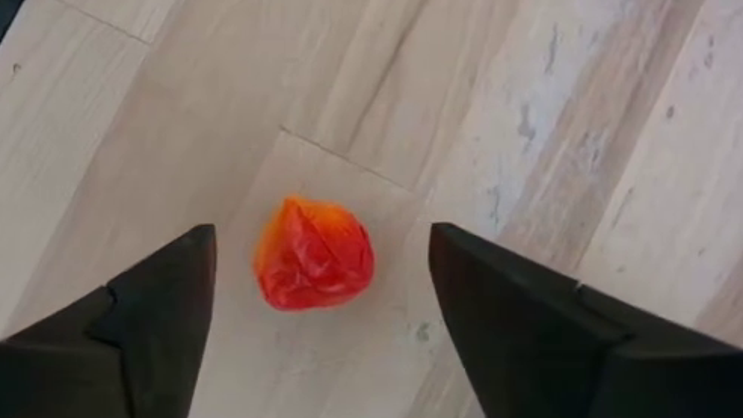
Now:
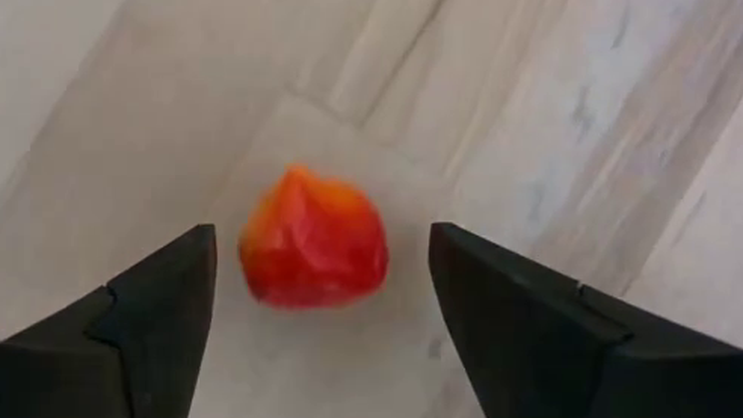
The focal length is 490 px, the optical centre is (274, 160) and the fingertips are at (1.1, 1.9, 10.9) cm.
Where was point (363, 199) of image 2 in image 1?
[348, 217]
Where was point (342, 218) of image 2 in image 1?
[332, 234]
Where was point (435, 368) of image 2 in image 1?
[424, 350]
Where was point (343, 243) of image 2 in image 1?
[335, 254]
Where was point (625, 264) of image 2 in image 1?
[574, 249]
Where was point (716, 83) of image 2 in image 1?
[633, 92]
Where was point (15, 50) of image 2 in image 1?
[55, 118]
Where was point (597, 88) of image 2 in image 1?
[536, 105]
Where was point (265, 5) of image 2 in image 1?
[256, 61]
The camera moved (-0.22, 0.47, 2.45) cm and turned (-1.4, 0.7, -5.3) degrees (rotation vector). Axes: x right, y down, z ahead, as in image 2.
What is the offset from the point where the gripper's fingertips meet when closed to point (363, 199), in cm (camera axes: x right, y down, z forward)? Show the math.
In image 1: (348, 217)
Lens distortion: small
With the camera's turn undone = (348, 217) rotated by (1.4, -0.7, 5.3) degrees = (337, 211)
Disparity in x = 337 − 363 = -26 px
Pixels from centre = 337 − 274 = 63 px
Depth = (focal length × move right − pixels from centre × move ahead) ÷ disparity = (490 × (-0.22) − 63 × 2.45) ÷ (-26) = (-107.8 − 154.35) ÷ (-26) = -262.15 ÷ (-26) = 10.1 cm
Right of the camera = (x − centre x) × depth ÷ focal length = (363 − 274) × 10.1 ÷ 490 = 1.8 cm
Down from the camera = (y − centre y) × depth ÷ focal length = (199 − 160) × 10.1 ÷ 490 = 0.8 cm
Offset = (right, down, depth) − fingertips = (1.8, 0.8, 10.1) − (1.1, 1.9, 10.9) = (0.7, -1.1, -0.8) cm
Would the fingertips close on that exact spot? maybe
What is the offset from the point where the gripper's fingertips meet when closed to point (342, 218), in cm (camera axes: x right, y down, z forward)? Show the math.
In image 1: (332, 234)
Lens distortion: small
With the camera's turn undone = (332, 234) rotated by (1.4, -0.7, 5.3) degrees = (319, 226)
Disparity in x = 319 − 342 = -23 px
Pixels from centre = 319 − 274 = 45 px
Depth = (focal length × move right − pixels from centre × move ahead) ÷ disparity = (490 × (-0.22) − 45 × 2.45) ÷ (-23) = (-107.8 − 110.25) ÷ (-23) = -218.05 ÷ (-23) = 9.5 cm
Right of the camera = (x − centre x) × depth ÷ focal length = (342 − 274) × 9.5 ÷ 490 = 1.3 cm
Down from the camera = (y − centre y) × depth ÷ focal length = (218 − 160) × 9.5 ÷ 490 = 1.1 cm
Offset = (right, down, depth) − fingertips = (1.3, 1.1, 9.5) − (1.1, 1.9, 10.9) = (0.2, -0.8, -1.4) cm
Would the fingertips close on that exact spot? maybe
